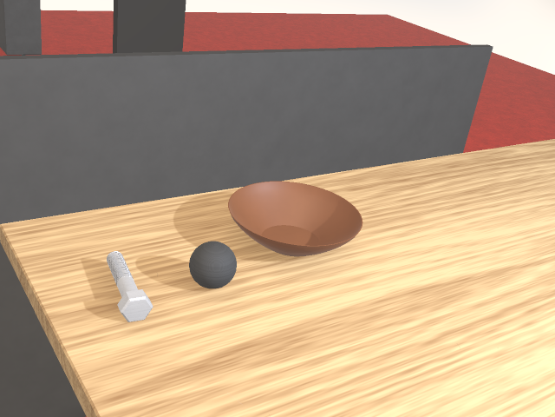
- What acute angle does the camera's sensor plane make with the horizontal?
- 63°
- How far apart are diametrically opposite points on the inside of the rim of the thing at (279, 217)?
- 18 centimeters
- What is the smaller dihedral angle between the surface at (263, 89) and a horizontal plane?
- 90°
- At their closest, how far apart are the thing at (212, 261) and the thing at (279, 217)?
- 4 centimeters
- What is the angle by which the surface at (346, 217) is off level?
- 47°
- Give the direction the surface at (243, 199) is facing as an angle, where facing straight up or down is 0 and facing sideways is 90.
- 49°
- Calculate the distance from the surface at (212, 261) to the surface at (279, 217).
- 22 centimeters
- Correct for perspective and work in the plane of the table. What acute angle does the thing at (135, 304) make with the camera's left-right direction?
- 65°
